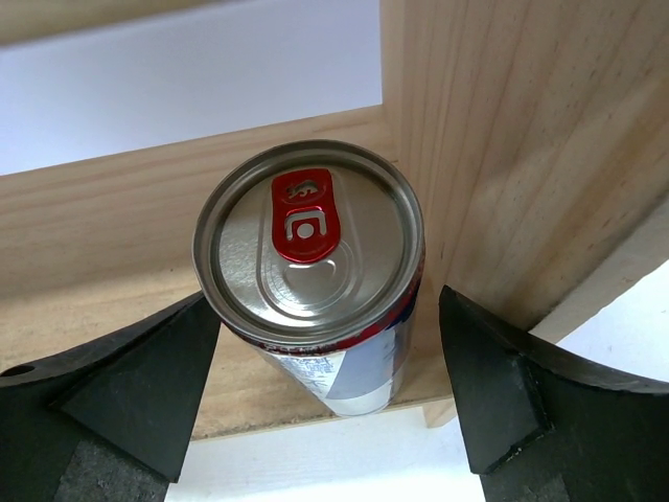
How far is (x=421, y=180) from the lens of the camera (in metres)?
0.204

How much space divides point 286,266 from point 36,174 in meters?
0.299

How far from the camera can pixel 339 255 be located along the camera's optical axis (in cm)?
8.8

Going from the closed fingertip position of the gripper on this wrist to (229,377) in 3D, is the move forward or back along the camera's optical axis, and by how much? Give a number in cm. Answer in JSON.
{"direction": "forward", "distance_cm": 6.2}

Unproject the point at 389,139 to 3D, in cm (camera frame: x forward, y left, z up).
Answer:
(27.4, -3.1, 7.3)

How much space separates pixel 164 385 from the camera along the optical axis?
105 mm

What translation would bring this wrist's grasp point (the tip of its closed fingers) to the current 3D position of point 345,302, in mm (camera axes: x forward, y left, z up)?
(-65, -6, 7)

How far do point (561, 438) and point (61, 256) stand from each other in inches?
11.39

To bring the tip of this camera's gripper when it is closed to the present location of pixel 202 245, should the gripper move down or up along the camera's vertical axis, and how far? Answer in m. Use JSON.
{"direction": "up", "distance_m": 0.019}

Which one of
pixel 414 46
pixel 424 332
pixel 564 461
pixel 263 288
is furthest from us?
pixel 424 332

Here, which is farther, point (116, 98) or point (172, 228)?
point (116, 98)

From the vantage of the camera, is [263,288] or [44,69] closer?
[263,288]

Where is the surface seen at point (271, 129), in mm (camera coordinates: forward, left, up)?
(290, 51, 84)

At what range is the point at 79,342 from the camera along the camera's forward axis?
9.01 inches

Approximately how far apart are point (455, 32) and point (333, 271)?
82 mm

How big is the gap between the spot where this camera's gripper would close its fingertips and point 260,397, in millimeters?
86

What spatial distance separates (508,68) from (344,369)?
7.8cm

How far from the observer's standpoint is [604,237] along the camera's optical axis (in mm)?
65

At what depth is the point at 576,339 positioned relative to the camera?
0.406 metres

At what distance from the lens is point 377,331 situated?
0.088m

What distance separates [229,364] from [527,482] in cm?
16.6

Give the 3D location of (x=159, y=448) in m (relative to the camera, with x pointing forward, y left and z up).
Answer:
(0.102, 0.046, -0.050)

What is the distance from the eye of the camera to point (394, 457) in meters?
0.375

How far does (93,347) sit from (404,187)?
0.079 metres

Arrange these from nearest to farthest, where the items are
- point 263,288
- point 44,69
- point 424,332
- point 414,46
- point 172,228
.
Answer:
point 263,288 < point 414,46 < point 424,332 < point 172,228 < point 44,69

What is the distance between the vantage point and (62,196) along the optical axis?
0.922 ft

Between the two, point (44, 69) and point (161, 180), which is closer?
point (161, 180)
